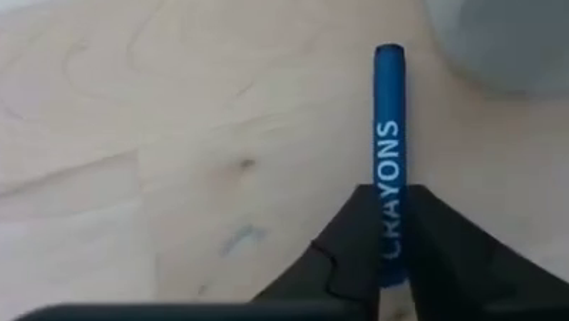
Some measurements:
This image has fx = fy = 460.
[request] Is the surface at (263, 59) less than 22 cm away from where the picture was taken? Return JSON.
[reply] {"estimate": true}
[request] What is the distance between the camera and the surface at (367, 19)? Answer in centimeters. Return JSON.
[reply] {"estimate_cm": 10.6}
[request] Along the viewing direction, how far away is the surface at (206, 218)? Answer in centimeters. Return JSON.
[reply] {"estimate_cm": 10.6}
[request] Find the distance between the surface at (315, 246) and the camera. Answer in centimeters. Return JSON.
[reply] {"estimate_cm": 7.6}
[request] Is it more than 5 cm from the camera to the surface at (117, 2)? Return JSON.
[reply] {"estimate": true}
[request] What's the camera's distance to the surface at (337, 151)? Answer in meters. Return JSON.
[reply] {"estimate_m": 0.103}
